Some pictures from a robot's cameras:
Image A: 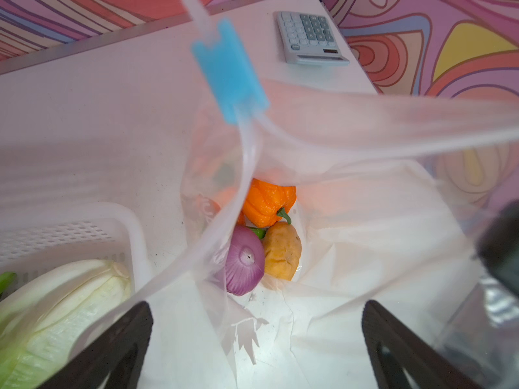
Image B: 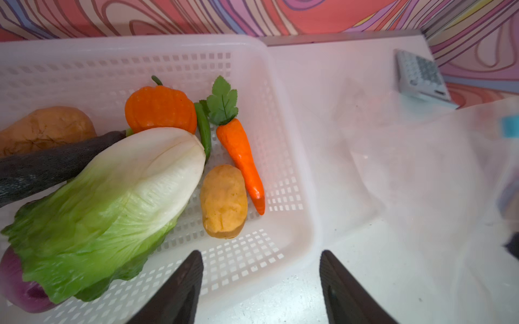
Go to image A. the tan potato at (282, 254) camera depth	30 centimeters
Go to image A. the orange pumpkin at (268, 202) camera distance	29 centimeters
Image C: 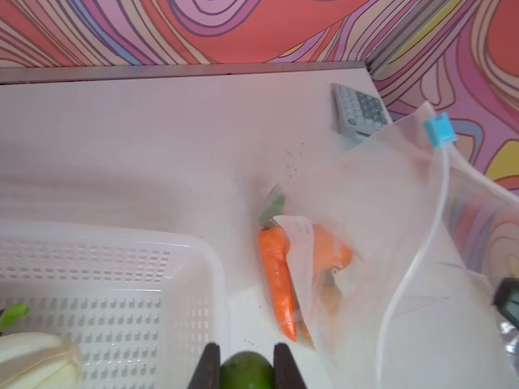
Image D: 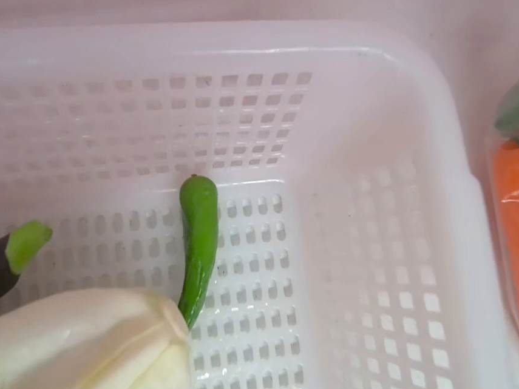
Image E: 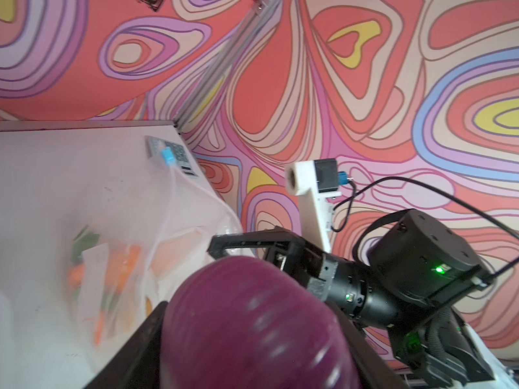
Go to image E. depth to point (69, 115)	48 centimeters
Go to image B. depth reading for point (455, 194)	41 centimeters
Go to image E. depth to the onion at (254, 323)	6 centimeters
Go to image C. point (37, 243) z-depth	23 centimeters
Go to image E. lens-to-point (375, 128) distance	54 centimeters
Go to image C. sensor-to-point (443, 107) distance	63 centimeters
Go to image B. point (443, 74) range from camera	53 centimeters
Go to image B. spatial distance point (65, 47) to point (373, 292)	52 centimeters
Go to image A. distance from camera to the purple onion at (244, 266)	26 centimeters
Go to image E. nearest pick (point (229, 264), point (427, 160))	point (229, 264)
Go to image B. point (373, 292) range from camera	32 centimeters
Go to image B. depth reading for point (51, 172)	17 centimeters
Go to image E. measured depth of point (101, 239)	41 centimeters
